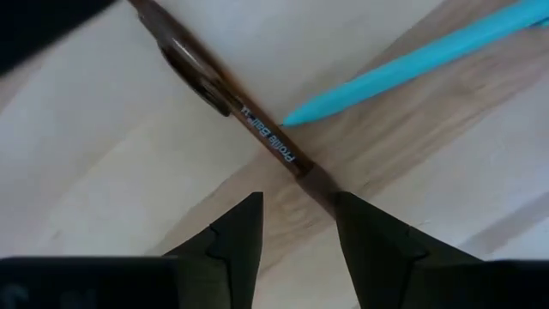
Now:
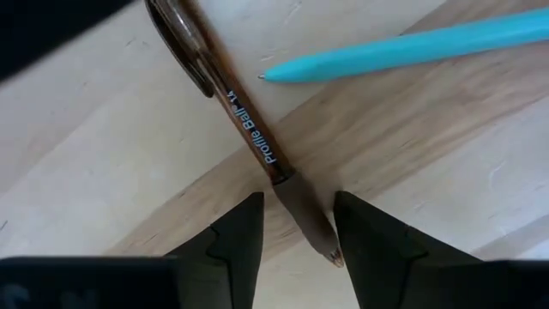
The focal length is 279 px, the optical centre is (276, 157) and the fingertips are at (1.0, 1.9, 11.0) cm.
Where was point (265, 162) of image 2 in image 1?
[285, 161]
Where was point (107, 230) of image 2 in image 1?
[149, 231]
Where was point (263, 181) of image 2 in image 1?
[286, 177]
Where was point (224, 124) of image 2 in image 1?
[242, 134]
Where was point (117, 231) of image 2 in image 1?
[159, 231]
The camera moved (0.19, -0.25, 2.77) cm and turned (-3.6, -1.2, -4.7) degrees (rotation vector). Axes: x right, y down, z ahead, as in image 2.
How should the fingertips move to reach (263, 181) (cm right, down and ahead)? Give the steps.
Match in image 1: (286, 177)
Lens distortion: too large to triangulate
Depth: about 9.7 cm
Right of the camera = (x - centre x) * depth / focal length = (263 - 276) * 9.7 / 279 = -0.5 cm
Down from the camera = (y - centre y) * depth / focal length = (181 - 157) * 9.7 / 279 = 0.8 cm
Offset = (right, down, depth) - fingertips = (-0.5, 0.8, 9.7) - (1.0, 1.9, 11.0) = (-1.5, -1.1, -1.3) cm
Between the fingers? maybe
